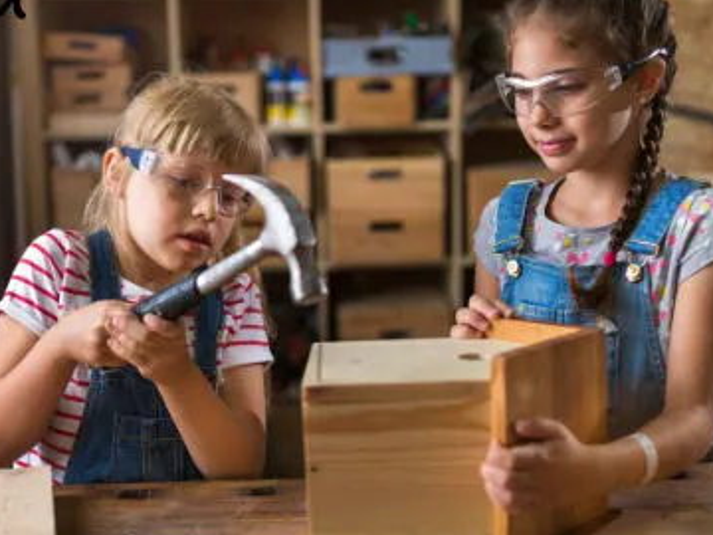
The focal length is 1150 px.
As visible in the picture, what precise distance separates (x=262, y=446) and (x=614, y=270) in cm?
56

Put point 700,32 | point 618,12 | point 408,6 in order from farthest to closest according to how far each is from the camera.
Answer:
point 408,6
point 700,32
point 618,12

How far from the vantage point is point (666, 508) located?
129 cm

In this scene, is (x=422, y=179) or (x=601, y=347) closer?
(x=601, y=347)

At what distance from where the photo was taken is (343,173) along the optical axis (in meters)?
4.09

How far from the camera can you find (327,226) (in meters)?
4.16

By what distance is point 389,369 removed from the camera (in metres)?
1.19

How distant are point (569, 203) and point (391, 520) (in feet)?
2.42

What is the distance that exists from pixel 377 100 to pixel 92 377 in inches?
102

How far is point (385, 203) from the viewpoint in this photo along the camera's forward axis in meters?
4.12

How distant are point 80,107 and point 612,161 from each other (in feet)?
9.40

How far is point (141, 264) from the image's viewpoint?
171 centimetres

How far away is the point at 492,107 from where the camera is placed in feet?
13.5

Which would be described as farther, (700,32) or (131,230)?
(700,32)

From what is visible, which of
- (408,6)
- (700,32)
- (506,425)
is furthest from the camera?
(408,6)

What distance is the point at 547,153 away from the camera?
5.16 feet

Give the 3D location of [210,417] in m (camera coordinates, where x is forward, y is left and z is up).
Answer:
(1.50, 0.19, -0.20)

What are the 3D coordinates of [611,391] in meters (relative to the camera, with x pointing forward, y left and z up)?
(1.65, -0.37, -0.18)

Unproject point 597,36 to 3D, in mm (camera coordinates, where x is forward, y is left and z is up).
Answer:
(1565, -327, 313)

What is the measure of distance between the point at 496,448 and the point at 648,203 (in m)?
0.64

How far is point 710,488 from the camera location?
1345mm

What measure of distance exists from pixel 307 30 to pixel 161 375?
3.34 m

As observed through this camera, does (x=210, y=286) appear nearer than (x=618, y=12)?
Yes
